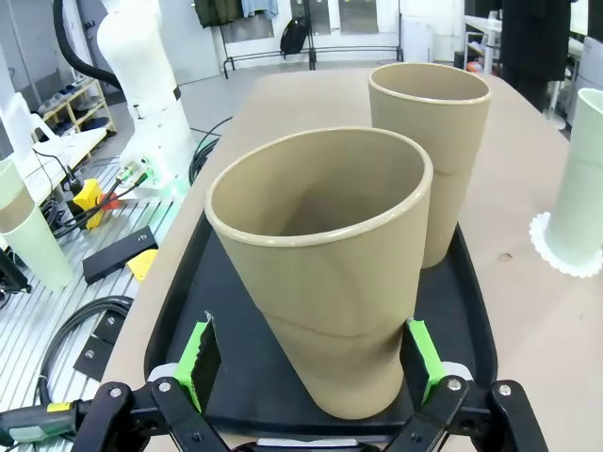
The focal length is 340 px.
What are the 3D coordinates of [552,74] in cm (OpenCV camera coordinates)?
(142.7, -91.7, 142.7)

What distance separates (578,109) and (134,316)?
0.43 meters

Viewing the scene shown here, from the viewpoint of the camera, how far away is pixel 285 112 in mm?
571

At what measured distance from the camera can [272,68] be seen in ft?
12.02

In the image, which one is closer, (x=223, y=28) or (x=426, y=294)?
(x=426, y=294)

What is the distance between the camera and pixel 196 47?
3526mm

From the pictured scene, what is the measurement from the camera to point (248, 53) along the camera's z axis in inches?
143.54

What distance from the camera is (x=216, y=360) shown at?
0.431 ft

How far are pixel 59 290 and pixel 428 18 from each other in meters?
4.06

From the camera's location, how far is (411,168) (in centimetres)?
13.2

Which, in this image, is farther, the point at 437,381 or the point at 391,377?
the point at 391,377

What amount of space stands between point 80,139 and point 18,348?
27.21 inches

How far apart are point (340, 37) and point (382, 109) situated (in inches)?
153.75

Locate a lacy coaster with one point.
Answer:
(554, 252)

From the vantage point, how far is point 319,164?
0.496ft

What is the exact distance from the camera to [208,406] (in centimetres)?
21.8

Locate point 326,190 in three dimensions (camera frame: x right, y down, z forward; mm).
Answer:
(11, -21, 162)

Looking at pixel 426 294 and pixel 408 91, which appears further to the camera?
pixel 426 294
